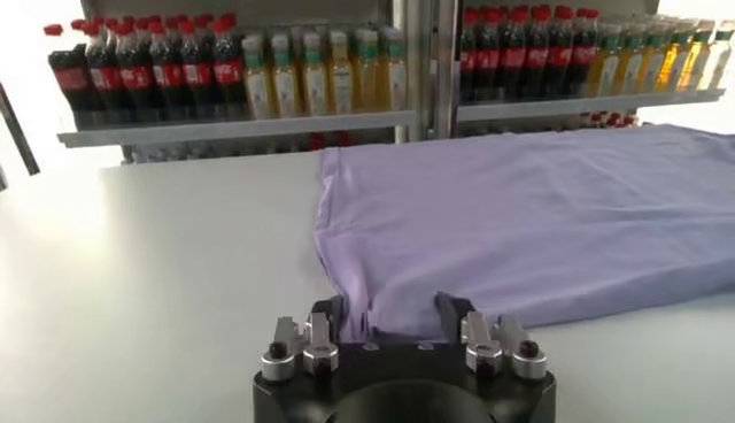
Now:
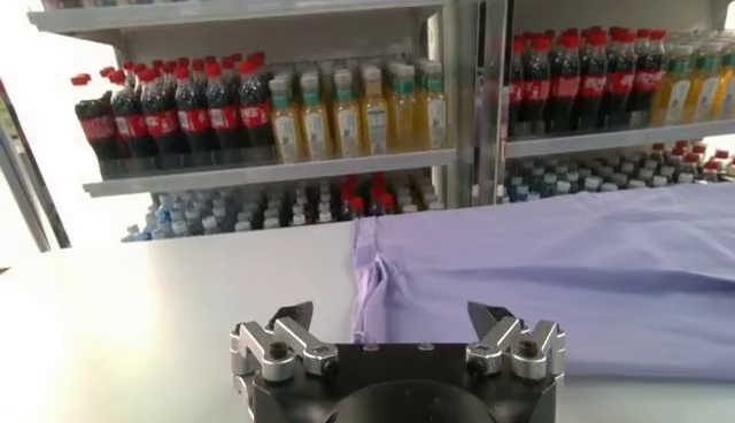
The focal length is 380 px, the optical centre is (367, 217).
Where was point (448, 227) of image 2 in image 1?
[393, 155]
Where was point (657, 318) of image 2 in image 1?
[528, 203]
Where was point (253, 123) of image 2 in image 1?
[226, 80]
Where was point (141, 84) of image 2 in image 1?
[116, 37]
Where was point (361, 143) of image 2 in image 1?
[328, 103]
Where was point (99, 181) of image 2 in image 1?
[73, 131]
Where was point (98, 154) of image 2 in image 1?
[72, 105]
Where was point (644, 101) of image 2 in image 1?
[580, 74]
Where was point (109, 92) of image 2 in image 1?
[83, 44]
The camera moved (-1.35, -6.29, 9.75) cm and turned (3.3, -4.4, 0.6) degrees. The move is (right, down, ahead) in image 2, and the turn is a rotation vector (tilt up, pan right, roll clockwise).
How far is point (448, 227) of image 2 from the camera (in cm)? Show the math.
In image 1: (393, 155)
Lens distortion: small
With the camera's turn undone = (393, 155) rotated by (-3.3, 4.4, -0.6) degrees = (422, 176)
Parallax in y = 176 − 227 = -51 px
Pixels from centre = 176 − 217 = -41 px
Depth = (focal length × move down − pixels from centre × move ahead) / parallax = (380 × (-6.29) − (-41) × 9.75) / (-51) = (-2390.2 − (-399.75)) / (-51) = -1990.45 / (-51) = 39.0 cm
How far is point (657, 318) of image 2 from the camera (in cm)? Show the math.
In image 1: (528, 203)
Lens distortion: small
With the camera's turn undone = (528, 203) rotated by (-3.3, 4.4, -0.6) degrees = (563, 223)
Parallax in y = 223 − 318 = -95 px
Pixels from centre = 223 − 217 = 6 px
Depth = (focal length × move down − pixels from centre × move ahead) / parallax = (380 × (-6.29) − 6 × 9.75) / (-95) = (-2390.2 − 58.5) / (-95) = -2448.7 / (-95) = 25.8 cm
